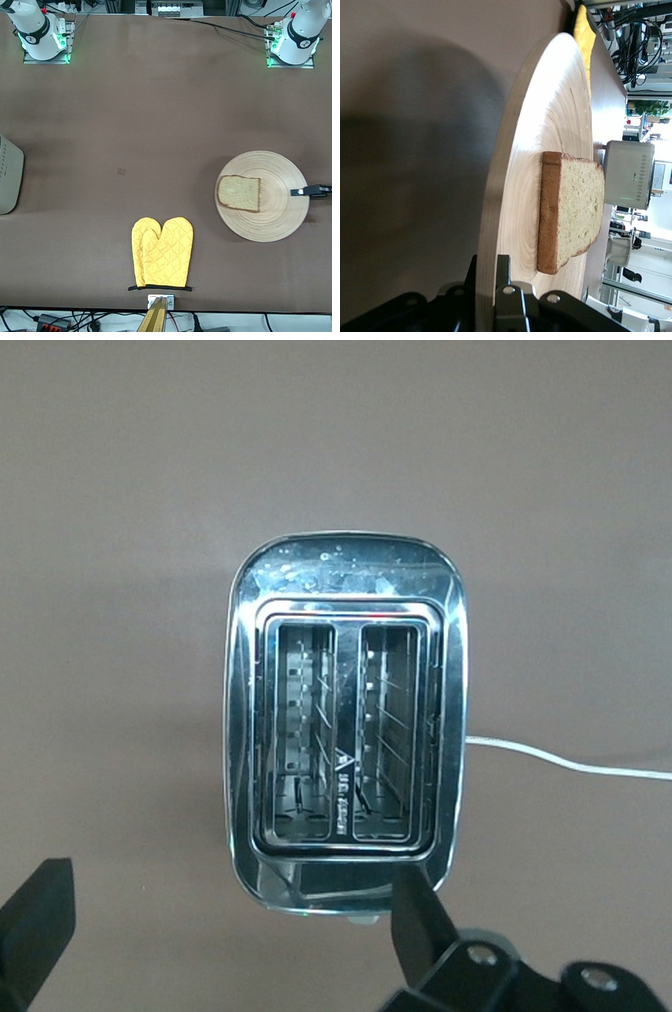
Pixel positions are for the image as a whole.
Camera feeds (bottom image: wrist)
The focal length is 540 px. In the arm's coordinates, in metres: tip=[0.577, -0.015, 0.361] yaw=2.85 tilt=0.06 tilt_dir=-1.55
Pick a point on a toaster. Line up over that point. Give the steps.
Toaster: pixel (349, 746)
Going straight down, the gripper lands at: (260, 755)
Gap right in the image ≈ 0.057 m
Gap up in the image ≈ 0.004 m
Image right, in the arm's axes = (cos(yaw), sin(yaw)) = (cos(2.85), sin(2.85)) = (-0.958, 0.287)
Image up, in the arm's axes = (-sin(yaw), cos(yaw)) = (-0.287, -0.958)
Move = gap right · image right + gap up · image up = 0.057 · (-0.958, 0.287) + 0.004 · (-0.287, -0.958) = (-0.056, 0.013) m
Target = tip + move = (0.577, -0.015) + (-0.056, 0.013) = (0.521, -0.002) m
Distance to move = √((-0.056)² + 0.013²) = 0.057 m
Lined up to begin with (within 0.02 m)? 0.057 ≥ 0.02, so no
